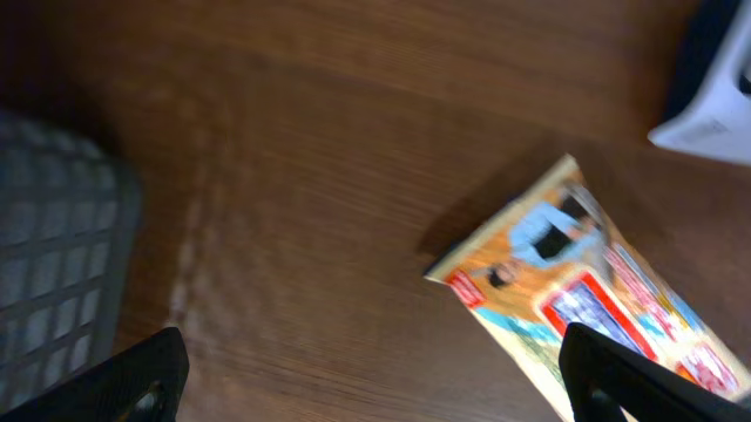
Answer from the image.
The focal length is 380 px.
How much do the fingers need to go left or right to get in line with the white barcode scanner? Something like 22.4 cm right.
Still short of the white barcode scanner after the jaws advance 30 cm straight ahead? Reply YES or NO. NO
In the gripper's own coordinates, how far up or down is the white barcode scanner from its approach axis? Nudge it 1.0 cm up.
